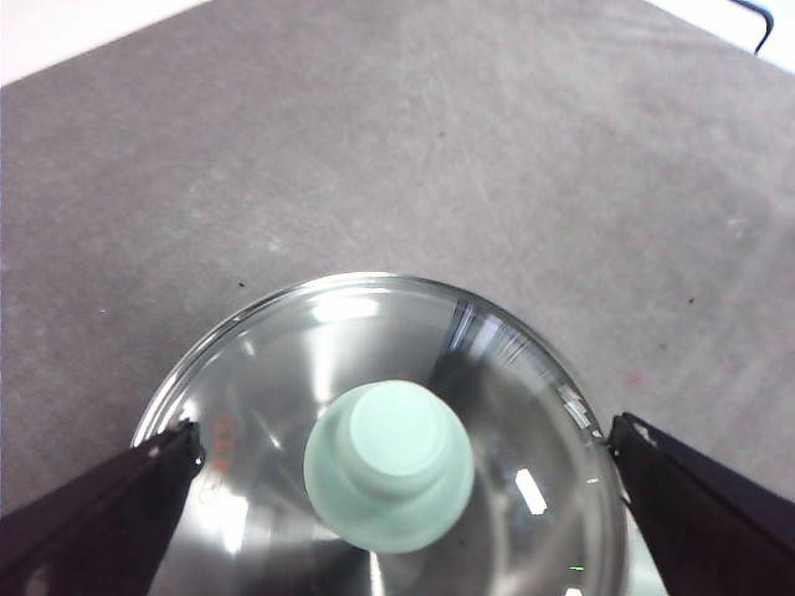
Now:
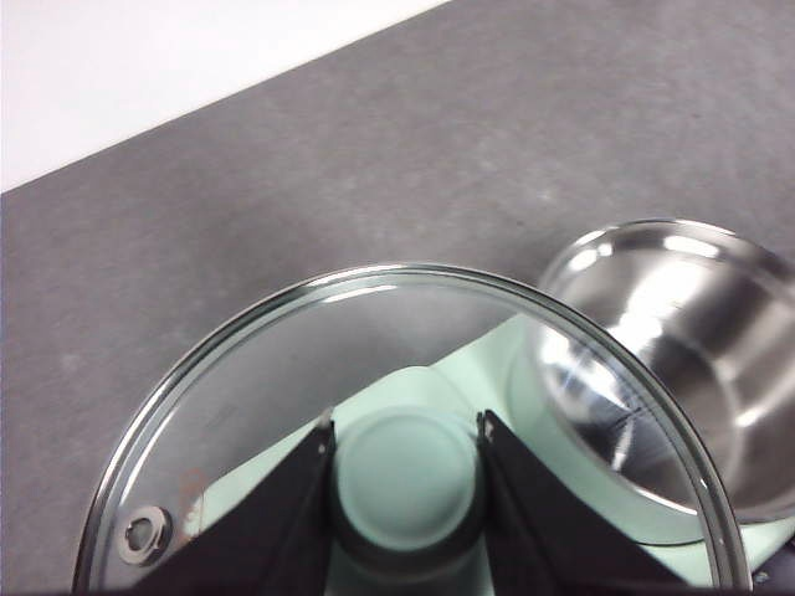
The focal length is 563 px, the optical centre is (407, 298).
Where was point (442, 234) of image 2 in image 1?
[136, 314]
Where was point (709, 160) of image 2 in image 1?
[458, 183]
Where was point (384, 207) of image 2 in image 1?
[53, 289]
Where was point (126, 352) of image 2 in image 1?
out of view
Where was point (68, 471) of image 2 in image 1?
out of view
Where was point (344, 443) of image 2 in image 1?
moved
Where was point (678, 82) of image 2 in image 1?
[421, 99]
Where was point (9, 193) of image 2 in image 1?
out of view
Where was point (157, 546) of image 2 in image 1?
moved
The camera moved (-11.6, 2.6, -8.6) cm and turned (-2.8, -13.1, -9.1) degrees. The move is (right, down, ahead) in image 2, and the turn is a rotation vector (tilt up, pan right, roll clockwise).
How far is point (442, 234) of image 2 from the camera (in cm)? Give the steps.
Match in image 1: (136, 314)
Lens distortion: small
Without the rotation = (136, 314) rotated by (2.8, 13.1, 9.1) degrees = (283, 256)
Disparity in x = 283 − 442 = -159 px
Pixels from centre = 283 − 407 = -124 px
Depth = (focal length × move right − pixels from centre × move ahead) ÷ disparity = (563 × (-11.6) − (-124) × (-8.6)) ÷ (-159) = (-6530.8 − 1066.4) ÷ (-159) = -7597.2 ÷ (-159) = 47.8 cm
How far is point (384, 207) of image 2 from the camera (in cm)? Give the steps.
Match in image 1: (53, 289)
Lens distortion: small
Without the rotation = (53, 289) rotated by (2.8, 13.1, 9.1) degrees = (218, 223)
Disparity in x = 218 − 384 = -166 px
Pixels from centre = 218 − 407 = -189 px
Depth = (focal length × move right − pixels from centre × move ahead) ÷ disparity = (563 × (-11.6) − (-189) × (-8.6)) ÷ (-166) = (-6530.8 − 1625.4) ÷ (-166) = -8156.2 ÷ (-166) = 49.1 cm
